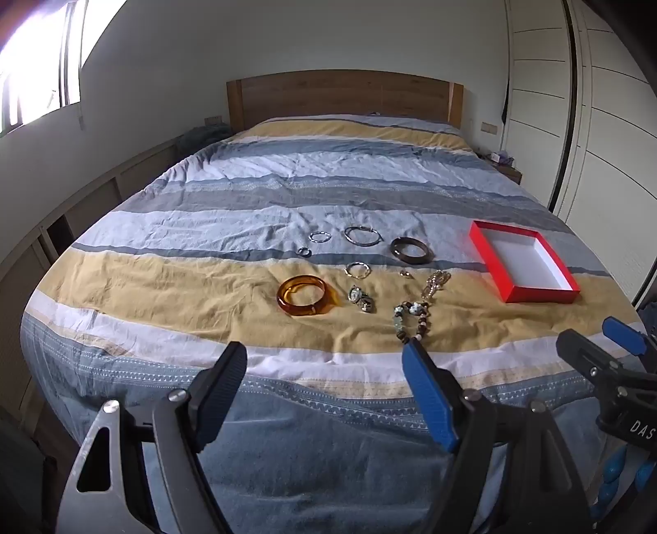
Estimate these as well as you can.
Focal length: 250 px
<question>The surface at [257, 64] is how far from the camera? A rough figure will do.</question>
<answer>The depth is 1.39 metres.</answer>
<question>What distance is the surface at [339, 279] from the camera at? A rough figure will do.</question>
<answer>About 0.38 metres.</answer>
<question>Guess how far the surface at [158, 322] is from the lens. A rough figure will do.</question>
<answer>Maybe 0.32 metres.</answer>
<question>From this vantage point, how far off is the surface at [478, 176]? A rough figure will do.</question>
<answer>It's roughly 0.87 metres from the lens.</answer>
